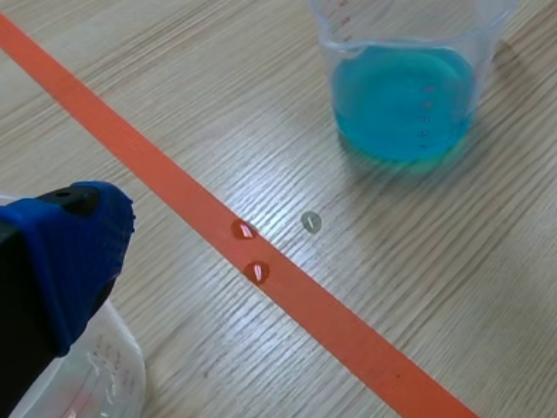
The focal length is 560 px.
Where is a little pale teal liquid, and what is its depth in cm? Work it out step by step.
Pixel: (400, 98)
Opposite edges: (334, 102), (469, 105)
Apparent size = sqrt((469 - 334)^2 + (105 - 102)^2) = 135 px
True size ≈ 6.4 cm
Depth = focal length * true size / apparent size = 560 * 6.4 / 135 = 26.5 cm
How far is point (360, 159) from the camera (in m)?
0.298
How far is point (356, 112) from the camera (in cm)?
26.9
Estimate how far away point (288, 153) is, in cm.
30.5
